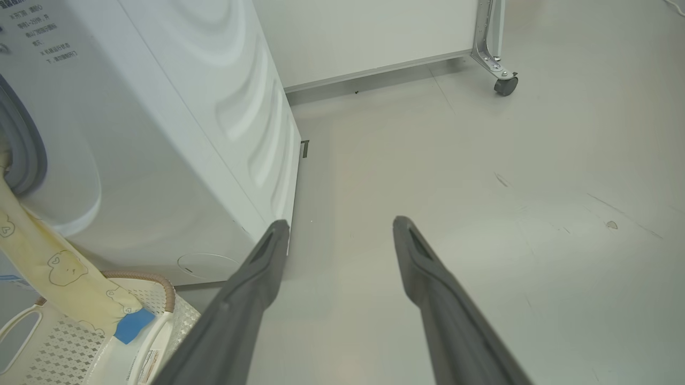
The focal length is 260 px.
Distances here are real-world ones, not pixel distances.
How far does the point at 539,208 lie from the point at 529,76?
0.526 meters

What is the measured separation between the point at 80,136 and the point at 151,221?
14.2 cm

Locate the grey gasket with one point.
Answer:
(22, 149)

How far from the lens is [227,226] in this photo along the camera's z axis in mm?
368

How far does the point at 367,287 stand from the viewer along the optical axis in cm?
45.9

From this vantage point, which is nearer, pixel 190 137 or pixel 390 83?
pixel 190 137

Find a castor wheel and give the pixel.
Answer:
(505,85)

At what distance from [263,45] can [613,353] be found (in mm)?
767

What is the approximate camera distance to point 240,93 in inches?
16.21

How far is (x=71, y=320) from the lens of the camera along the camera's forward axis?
447mm

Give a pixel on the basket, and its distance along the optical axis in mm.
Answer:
[161, 283], 387 mm

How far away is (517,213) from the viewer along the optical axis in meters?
0.496

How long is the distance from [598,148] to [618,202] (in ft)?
0.503

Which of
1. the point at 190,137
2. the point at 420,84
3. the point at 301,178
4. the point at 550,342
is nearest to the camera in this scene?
the point at 190,137

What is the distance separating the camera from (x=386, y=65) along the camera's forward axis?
844 mm

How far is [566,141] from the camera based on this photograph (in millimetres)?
589

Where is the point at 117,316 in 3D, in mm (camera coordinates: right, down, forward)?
(-395, 219, 455)

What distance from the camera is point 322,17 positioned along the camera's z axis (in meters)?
0.729

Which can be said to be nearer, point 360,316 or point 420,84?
point 360,316

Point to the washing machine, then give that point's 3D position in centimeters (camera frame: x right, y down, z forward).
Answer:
(161, 134), at (-17.2, -5.6, 25.2)

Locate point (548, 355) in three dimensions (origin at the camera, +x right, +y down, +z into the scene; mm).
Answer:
(278, 218, 343)
